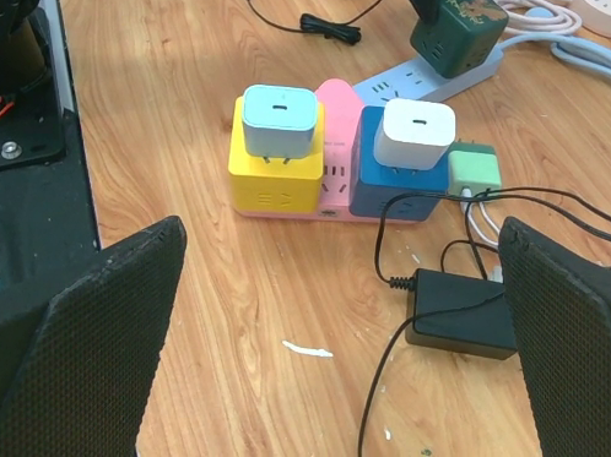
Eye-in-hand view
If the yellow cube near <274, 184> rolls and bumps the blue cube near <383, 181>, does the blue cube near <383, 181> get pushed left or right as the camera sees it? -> right
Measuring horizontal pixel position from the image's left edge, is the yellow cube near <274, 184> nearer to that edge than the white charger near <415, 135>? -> yes
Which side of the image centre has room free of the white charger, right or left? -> left
